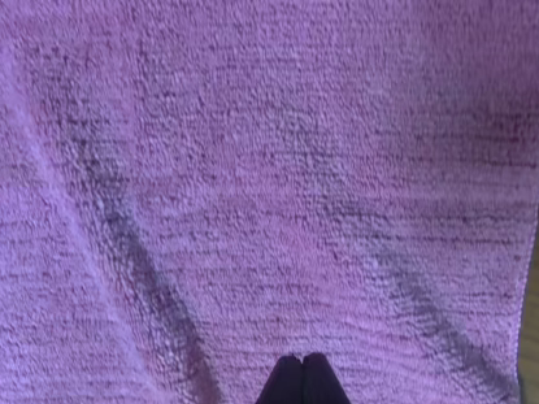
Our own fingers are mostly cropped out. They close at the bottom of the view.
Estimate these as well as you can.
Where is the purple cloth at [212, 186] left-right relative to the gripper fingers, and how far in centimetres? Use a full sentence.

Relative to the jaws, the side-to-side position of the purple cloth is 3.2 cm left.

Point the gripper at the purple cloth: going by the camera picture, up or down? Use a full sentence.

In the wrist camera frame, the gripper points at the purple cloth by going up.

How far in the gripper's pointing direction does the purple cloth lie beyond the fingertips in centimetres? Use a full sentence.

For the fingertips to be even with the purple cloth, the arm must advance 8.1 cm.

